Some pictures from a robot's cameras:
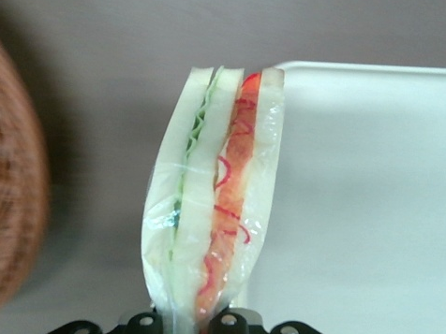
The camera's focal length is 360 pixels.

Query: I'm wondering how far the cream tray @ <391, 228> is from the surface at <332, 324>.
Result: 103 mm
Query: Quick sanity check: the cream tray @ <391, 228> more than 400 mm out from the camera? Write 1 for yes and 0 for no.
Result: 0
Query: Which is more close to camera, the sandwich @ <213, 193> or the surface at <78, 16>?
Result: the sandwich @ <213, 193>
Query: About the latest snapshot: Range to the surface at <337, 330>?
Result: 316 mm
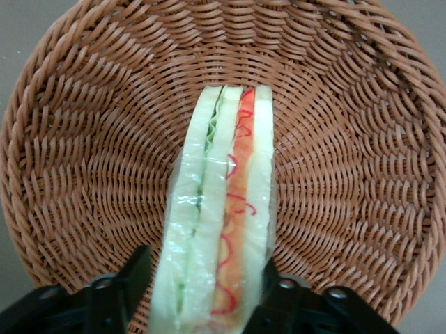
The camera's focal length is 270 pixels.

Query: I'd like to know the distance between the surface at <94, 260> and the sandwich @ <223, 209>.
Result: 145 mm
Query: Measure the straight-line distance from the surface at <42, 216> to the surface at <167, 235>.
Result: 121 mm
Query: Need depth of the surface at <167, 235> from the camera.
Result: 129 mm
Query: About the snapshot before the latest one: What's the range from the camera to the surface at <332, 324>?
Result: 314 mm
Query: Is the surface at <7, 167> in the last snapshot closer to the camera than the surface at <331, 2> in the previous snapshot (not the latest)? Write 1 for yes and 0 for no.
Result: 1
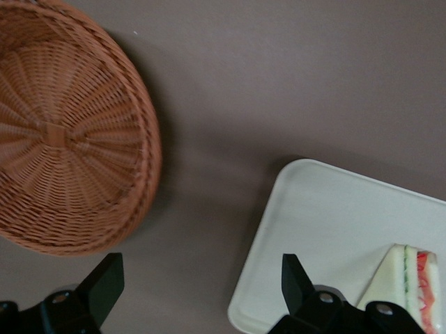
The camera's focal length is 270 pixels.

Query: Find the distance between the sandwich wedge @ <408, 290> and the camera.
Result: 296 mm
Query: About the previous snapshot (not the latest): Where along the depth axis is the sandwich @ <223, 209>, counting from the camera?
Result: 134 mm
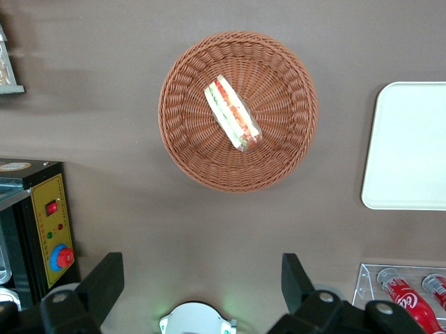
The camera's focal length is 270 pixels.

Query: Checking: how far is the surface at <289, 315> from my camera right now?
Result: 88 mm
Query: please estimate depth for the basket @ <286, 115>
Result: 532 mm
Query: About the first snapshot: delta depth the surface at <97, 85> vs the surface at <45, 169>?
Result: 35 mm
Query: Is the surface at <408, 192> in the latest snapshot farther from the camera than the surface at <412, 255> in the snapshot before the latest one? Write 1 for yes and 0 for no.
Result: 1
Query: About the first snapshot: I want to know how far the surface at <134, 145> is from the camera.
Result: 272 mm
